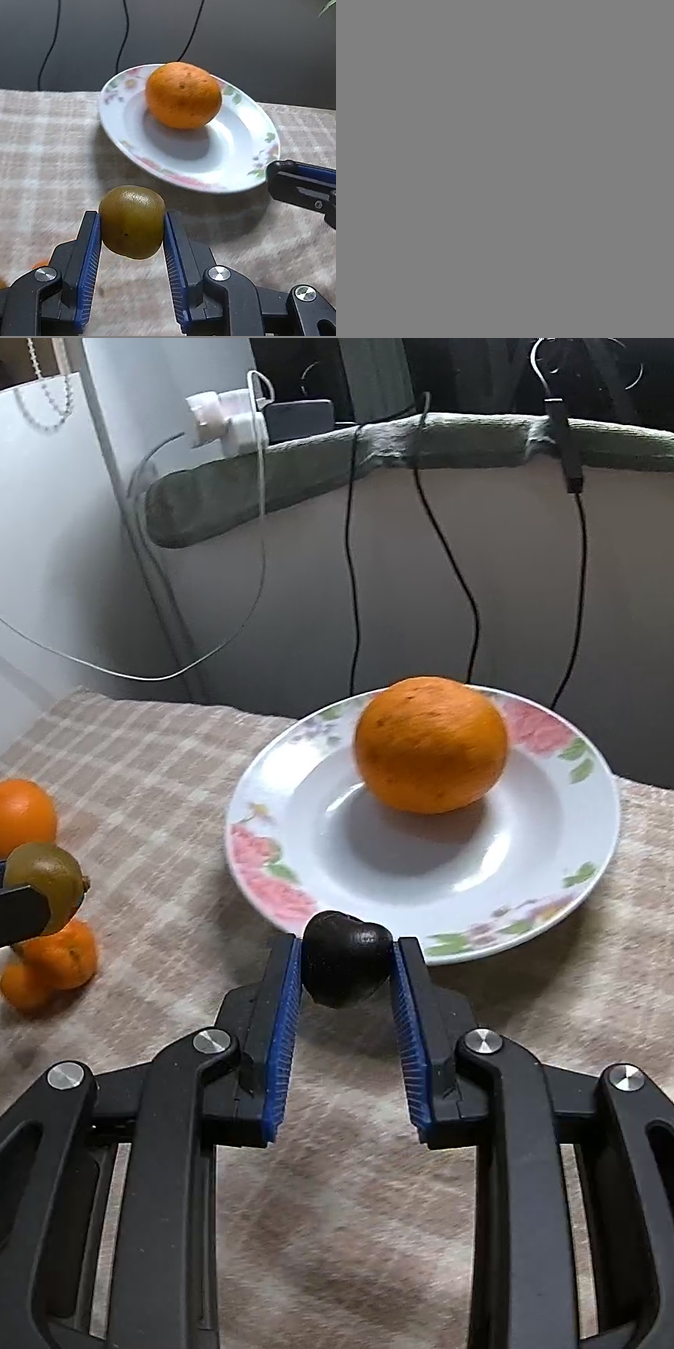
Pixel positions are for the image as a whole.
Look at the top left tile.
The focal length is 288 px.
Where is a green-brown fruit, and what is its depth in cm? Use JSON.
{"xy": [132, 221], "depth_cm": 11.2}
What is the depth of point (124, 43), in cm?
41.9
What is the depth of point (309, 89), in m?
0.531
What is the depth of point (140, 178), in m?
0.238
